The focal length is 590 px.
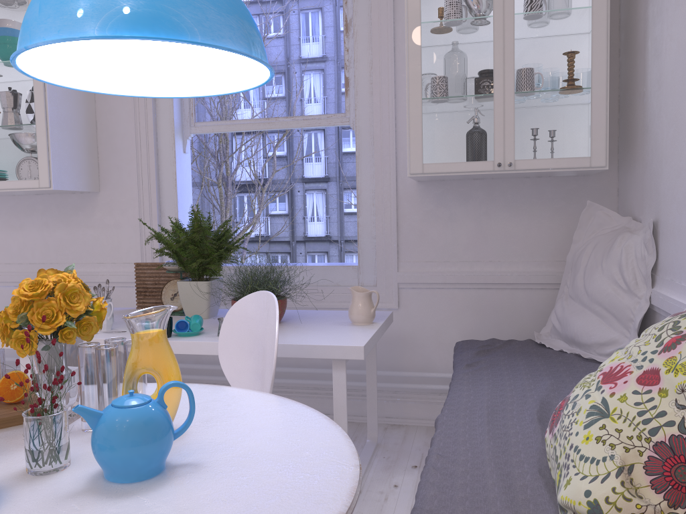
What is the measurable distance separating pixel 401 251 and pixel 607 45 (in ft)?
4.24

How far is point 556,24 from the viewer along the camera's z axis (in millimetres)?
2423

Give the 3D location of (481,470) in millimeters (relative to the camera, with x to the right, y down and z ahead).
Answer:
(318, 492, 1365)

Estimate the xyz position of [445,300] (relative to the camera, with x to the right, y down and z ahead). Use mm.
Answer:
(519, 218, 3001)

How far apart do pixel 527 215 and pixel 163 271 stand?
182cm

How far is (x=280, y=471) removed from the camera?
1.05 meters

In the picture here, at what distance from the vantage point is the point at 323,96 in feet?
10.5

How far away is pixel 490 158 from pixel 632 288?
2.51ft

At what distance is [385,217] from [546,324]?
36.9 inches

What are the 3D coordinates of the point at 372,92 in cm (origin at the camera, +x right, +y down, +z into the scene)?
(15, -84, 304)

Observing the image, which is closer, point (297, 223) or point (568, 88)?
point (568, 88)

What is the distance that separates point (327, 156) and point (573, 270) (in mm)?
4211

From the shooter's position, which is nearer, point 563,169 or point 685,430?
point 685,430

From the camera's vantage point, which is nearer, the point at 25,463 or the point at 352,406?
the point at 25,463

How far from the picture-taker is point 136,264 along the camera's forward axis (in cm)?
301

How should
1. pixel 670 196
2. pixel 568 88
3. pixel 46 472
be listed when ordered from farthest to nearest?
pixel 568 88, pixel 670 196, pixel 46 472

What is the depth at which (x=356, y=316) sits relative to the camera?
96.1 inches

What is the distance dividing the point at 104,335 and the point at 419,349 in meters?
1.51

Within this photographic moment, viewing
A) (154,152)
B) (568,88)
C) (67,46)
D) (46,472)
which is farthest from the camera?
(154,152)

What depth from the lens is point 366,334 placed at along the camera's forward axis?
225cm

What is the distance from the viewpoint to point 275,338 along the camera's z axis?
5.63 ft

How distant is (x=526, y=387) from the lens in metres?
1.99

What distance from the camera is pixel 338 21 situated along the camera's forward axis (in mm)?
3161
